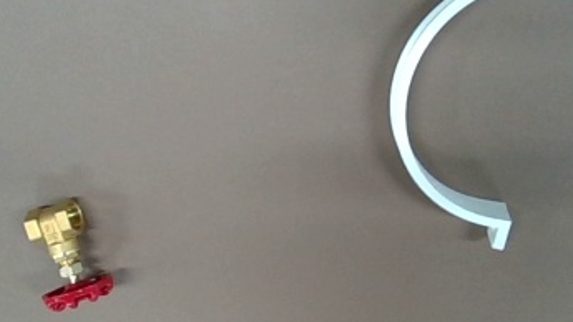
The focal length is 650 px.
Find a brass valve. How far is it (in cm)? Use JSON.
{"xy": [52, 224], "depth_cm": 45.3}
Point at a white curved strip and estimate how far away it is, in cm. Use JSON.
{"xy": [490, 213], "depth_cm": 43.3}
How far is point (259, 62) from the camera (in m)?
0.42
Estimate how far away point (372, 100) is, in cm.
42.8
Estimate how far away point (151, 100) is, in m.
0.44
